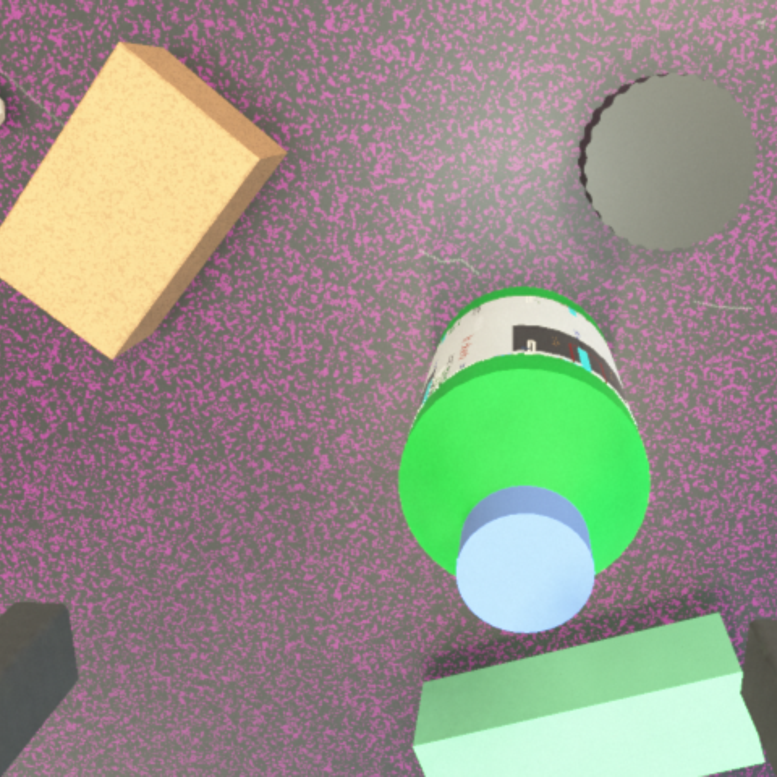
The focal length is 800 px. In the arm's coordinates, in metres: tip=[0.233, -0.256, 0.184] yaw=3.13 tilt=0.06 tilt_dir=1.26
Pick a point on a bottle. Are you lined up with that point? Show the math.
Bottle: pixel (523, 458)
Spot straight below the gripper: (481, 286)
Offset right in the picture ≈ 0.015 m
Offset up in the picture ≈ -0.015 m
Picture right, in the arm's axes = (cos(yaw), sin(yaw)) = (cos(3.13), sin(3.13)) = (-1.000, 0.012)
Picture up, in the arm's axes = (-sin(yaw), cos(yaw)) = (-0.012, -1.000)
Move = offset right × picture right + offset up × picture up = 0.015 × (-1.000, 0.012) + (-0.015) × (-0.012, -1.000) = (-0.015, 0.015) m
Goal = tip + move = (0.233, -0.256) + (-0.015, 0.015) = (0.218, -0.241) m
Length of the move = √((-0.015)² + 0.015²) = 0.021 m
Lined up (within 0.02 m)? 0.021 ≥ 0.02, so no
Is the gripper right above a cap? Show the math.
Cap: pixel (667, 161)
Spot straight below the gripper: (481, 286)
Offset right in the picture ≈ 0.057 m
Offset up in the picture ≈ 0.048 m
Picture right, in the arm's axes = (cos(yaw), sin(yaw)) = (cos(3.13), sin(3.13)) = (-1.000, 0.012)
Picture up, in the arm's axes = (-sin(yaw), cos(yaw)) = (-0.012, -1.000)
Move = offset right × picture right + offset up × picture up = 0.057 × (-1.000, 0.012) + 0.048 × (-0.012, -1.000) = (-0.058, -0.047) m
Goal = tip + move = (0.233, -0.256) + (-0.058, -0.047) = (0.175, -0.303) m
Length of the move = √((-0.058)² + (-0.047)²) = 0.075 m
Lined up (within 0.02 m)? 0.075 ≥ 0.02, so no
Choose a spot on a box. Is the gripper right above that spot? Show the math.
Box: pixel (131, 199)
Spot straight below the gripper: (481, 286)
Offset right in the picture ≈ -0.108 m
Offset up in the picture ≈ 0.032 m
Picture right, in the arm's axes = (cos(yaw), sin(yaw)) = (cos(3.13), sin(3.13)) = (-1.000, 0.012)
Picture up, in the arm's axes = (-sin(yaw), cos(yaw)) = (-0.012, -1.000)
Move = offset right × picture right + offset up × picture up = -0.108 × (-1.000, 0.012) + 0.032 × (-0.012, -1.000) = (0.108, -0.033) m
Goal = tip + move = (0.233, -0.256) + (0.108, -0.033) = (0.341, -0.289) m
Length of the move = √(0.108² + (-0.033)²) = 0.113 m
Lined up (within 0.02 m)? 0.113 ≥ 0.02, so no
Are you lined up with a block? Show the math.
Block: pixel (596, 711)
Spot straight below the gripper: (481, 286)
Offset right in the picture ≈ 0.049 m
Offset up in the picture ≈ -0.156 m
Picture right, in the arm's axes = (cos(yaw), sin(yaw)) = (cos(3.13), sin(3.13)) = (-1.000, 0.012)
Picture up, in the arm's axes = (-sin(yaw), cos(yaw)) = (-0.012, -1.000)
Move = offset right × picture right + offset up × picture up = 0.049 × (-1.000, 0.012) + (-0.156) × (-0.012, -1.000) = (-0.047, 0.157) m
Goal = tip + move = (0.233, -0.256) + (-0.047, 0.157) = (0.186, -0.099) m
Length of the move = √((-0.047)² + 0.157²) = 0.164 m
Lined up (within 0.02 m)? 0.164 ≥ 0.02, so no
